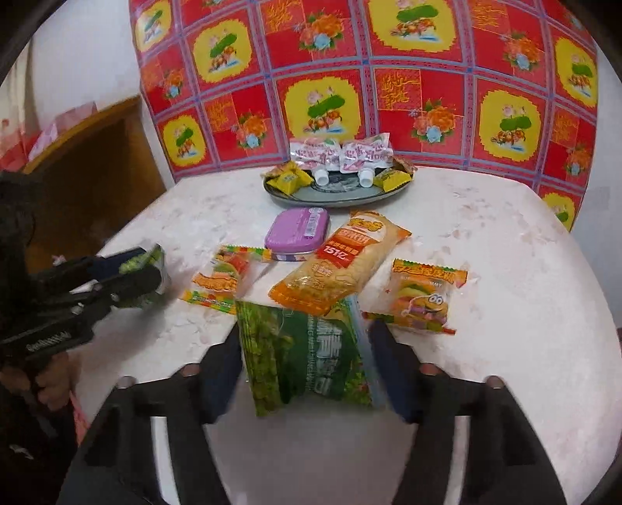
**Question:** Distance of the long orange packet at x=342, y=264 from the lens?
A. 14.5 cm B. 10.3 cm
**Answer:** A.

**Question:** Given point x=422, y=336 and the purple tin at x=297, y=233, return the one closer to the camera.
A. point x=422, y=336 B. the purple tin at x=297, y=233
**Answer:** A.

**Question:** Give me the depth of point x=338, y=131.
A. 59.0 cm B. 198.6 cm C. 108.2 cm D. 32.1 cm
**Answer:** D.

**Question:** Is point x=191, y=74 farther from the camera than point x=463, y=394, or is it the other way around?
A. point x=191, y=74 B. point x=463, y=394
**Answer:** A.

